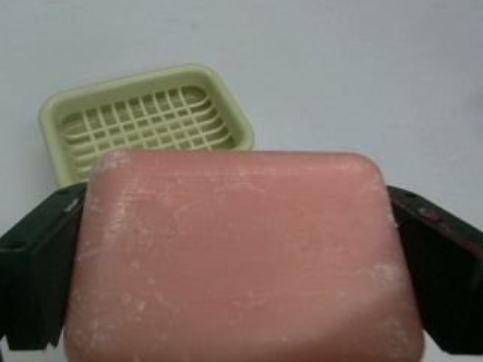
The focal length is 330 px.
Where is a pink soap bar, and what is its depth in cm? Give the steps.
Position in the image: (240, 267)
Edges: (77, 254), (403, 258)
Apparent size = √((403 - 77)² + (258 - 254)²) = 326 px
Actual size ≈ 6.8 cm
Depth = focal length × actual size / apparent size = 330 × 6.8 / 326 = 6.9 cm
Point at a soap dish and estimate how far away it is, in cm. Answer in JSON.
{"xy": [168, 109], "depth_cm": 23.6}
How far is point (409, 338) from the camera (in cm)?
6.2
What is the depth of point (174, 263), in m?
0.06
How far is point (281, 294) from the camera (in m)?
0.06
